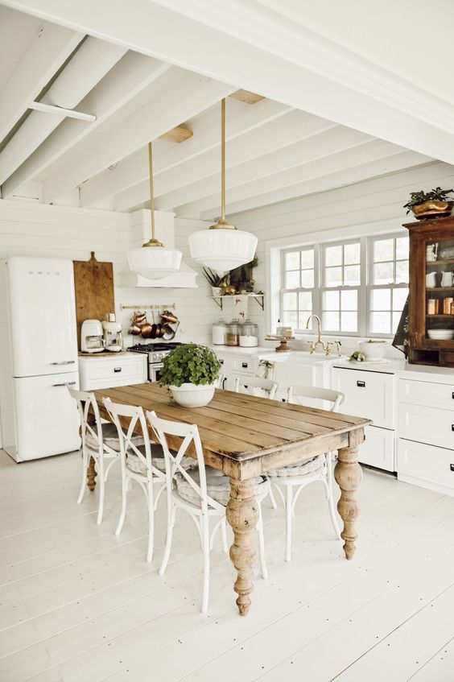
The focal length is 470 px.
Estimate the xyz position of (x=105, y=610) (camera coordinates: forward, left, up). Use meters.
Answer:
(2.30, 0.60, -1.33)

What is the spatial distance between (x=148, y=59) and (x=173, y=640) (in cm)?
279

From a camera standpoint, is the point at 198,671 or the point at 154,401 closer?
the point at 198,671

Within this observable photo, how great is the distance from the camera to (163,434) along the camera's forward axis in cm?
255

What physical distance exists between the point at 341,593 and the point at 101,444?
1.81m

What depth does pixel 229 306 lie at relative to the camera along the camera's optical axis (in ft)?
21.2

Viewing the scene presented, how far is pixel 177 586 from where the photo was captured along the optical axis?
248cm

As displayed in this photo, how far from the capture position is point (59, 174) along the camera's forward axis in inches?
185

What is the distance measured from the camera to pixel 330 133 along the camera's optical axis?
353cm

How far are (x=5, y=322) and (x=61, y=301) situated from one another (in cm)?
81

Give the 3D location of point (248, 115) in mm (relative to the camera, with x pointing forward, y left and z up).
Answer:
(3102, -142, 1496)

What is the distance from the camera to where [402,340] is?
4.41 meters

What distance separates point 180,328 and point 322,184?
2592 millimetres

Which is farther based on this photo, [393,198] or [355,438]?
[393,198]

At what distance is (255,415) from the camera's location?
294cm

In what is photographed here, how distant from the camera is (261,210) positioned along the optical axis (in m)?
5.83

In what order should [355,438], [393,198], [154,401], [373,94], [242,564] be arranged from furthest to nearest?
[393,198] → [154,401] → [355,438] → [242,564] → [373,94]

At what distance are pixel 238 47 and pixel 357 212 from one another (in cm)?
346

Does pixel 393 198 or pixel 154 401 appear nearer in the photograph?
pixel 154 401

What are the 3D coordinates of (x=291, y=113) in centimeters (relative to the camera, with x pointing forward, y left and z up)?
(330, -46, 160)

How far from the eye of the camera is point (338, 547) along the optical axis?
2865 mm

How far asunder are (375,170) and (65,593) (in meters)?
3.96

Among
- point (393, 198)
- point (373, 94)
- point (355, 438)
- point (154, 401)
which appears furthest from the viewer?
point (393, 198)
